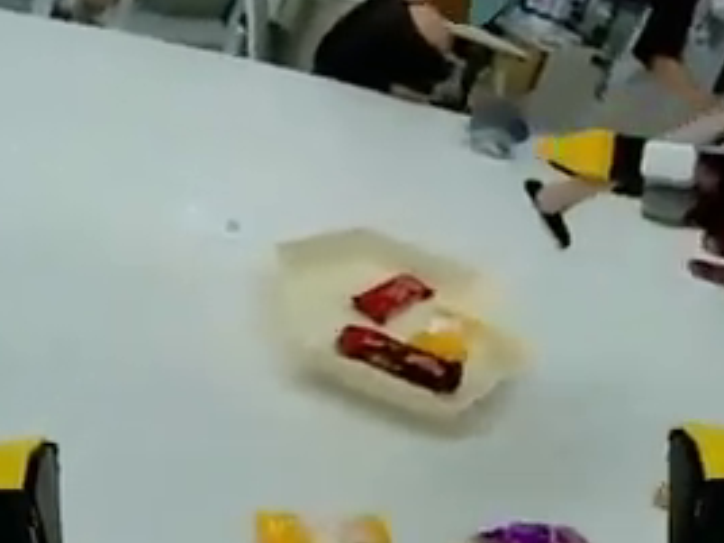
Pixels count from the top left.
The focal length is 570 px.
Answer this for the image: the spot at column 279, row 409 closer to the camera than the spot at column 155, row 185? Yes.
ok so the spot at column 363, row 455 and the spot at column 217, row 66, which one is further away from the camera in this shot The spot at column 217, row 66.
What's the distance to the spot at column 530, row 87 from the camera position? Measure in mm. Roughly is fine. 4439 millimeters.
Judge whether the spot at column 141, row 393 lies more than 200 millimeters away from the camera. Yes.
I want to know how far the spot at column 58, row 71 is from the camera. Measure in mm. Roughly is fine. 665 millimeters.
How much distance lies between the spot at column 217, row 66 and the spot at column 155, row 185, point to point? Measure in mm. Roughly is fine. 458 millimeters.
